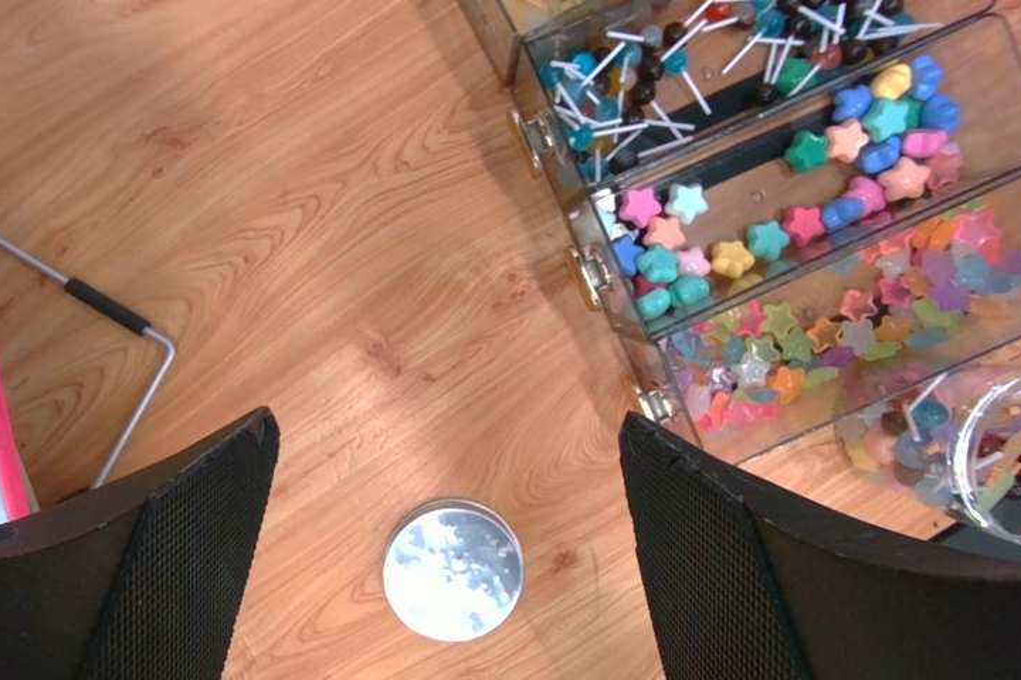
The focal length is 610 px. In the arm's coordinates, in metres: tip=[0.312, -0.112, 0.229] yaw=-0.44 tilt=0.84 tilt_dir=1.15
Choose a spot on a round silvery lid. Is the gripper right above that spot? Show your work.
Round silvery lid: at (455, 563)
Where the gripper would land: (456, 363)
Offset right in the picture ≈ 0.002 m
Offset up in the picture ≈ -0.121 m
Picture right, in the arm's axes = (cos(yaw), sin(yaw)) = (cos(-0.44), sin(-0.44)) = (0.905, -0.426)
Picture up, in the arm's axes = (-sin(yaw), cos(yaw)) = (0.426, 0.905)
Move = offset right * picture right + offset up * picture up = 0.002 * (0.905, -0.426) + (-0.121) * (0.426, 0.905) = (-0.050, -0.110) m
Goal = tip + move = (0.312, -0.112) + (-0.050, -0.110) = (0.262, -0.222) m
Length of the move = sqrt((-0.050)^2 + (-0.110)^2) = 0.121 m
Lined up (within 0.02 m)? 0.121 >= 0.02, so no
